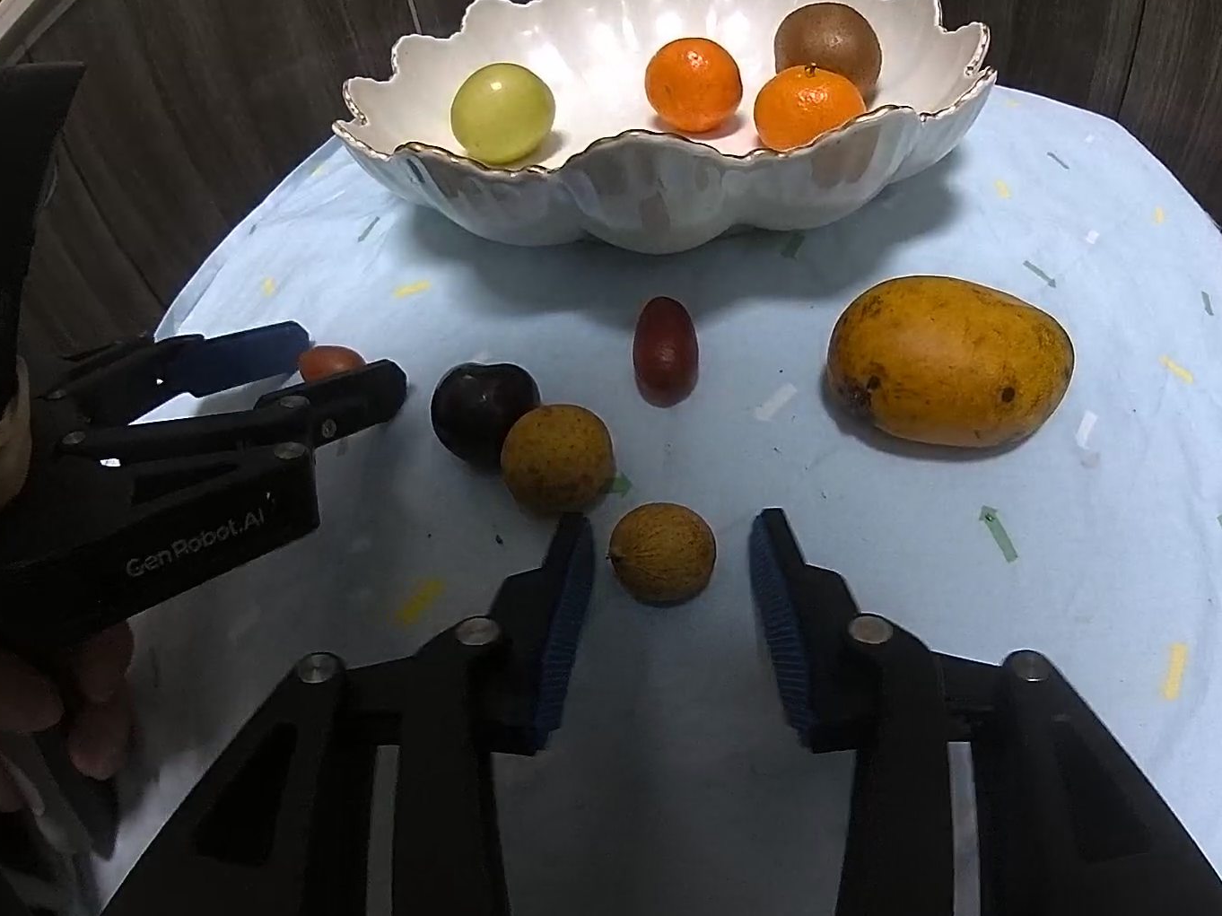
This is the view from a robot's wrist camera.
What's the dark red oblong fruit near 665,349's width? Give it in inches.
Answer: 0.7 in
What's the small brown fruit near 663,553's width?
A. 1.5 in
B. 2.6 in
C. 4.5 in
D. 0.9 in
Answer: D
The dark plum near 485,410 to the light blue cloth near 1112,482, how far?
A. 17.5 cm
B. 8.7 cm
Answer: A
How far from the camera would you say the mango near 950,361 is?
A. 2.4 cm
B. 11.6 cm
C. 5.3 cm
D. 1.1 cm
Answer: B
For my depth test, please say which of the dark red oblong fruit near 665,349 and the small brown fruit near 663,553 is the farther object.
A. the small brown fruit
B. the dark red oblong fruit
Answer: B
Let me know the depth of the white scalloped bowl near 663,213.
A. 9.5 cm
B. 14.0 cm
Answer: B
